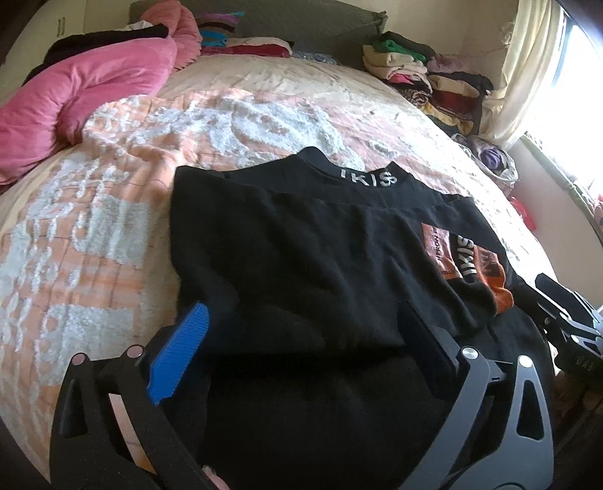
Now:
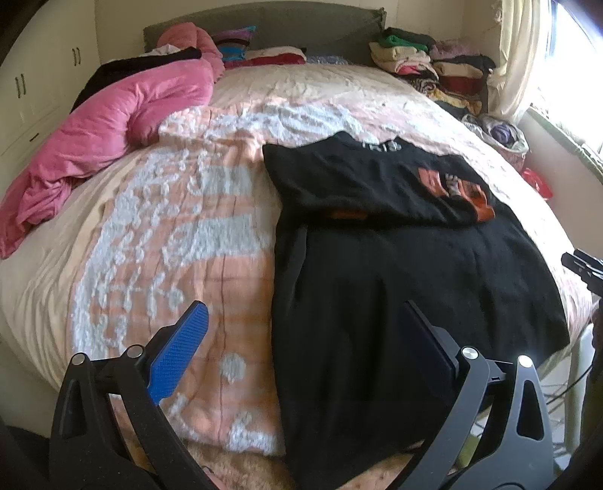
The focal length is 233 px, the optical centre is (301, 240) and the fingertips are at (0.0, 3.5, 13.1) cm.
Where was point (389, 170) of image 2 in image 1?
[379, 230]
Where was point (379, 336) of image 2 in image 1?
out of view
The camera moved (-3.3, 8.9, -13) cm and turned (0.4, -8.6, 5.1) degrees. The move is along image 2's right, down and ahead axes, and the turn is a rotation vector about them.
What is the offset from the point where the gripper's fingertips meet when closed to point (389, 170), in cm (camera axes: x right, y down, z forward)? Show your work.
Same point in image 1: (379, 230)
Lens distortion: too large to triangulate
Estimated depth: about 31.8 cm
Right of the camera: about 13.1 cm
Down from the camera: about -10.3 cm
From the fingertips = (right, down, depth) - fingertips = (13.1, -10.3, 31.8) - (0.0, 3.5, 13.1) = (13.1, -13.8, 18.7) cm
Would closing now pinch that exact spot? no
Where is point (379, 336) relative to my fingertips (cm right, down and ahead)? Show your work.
Same point in image 1: out of view, so can't triangulate
Estimated depth: about 17.2 cm
Right of the camera: about 6.4 cm
Down from the camera: about 7.9 cm
From the fingertips = (right, down, depth) - fingertips = (6.4, 7.9, 17.2) - (0.0, 3.5, 13.1) = (6.4, 4.4, 4.1) cm
Would closing now pinch that exact spot? no
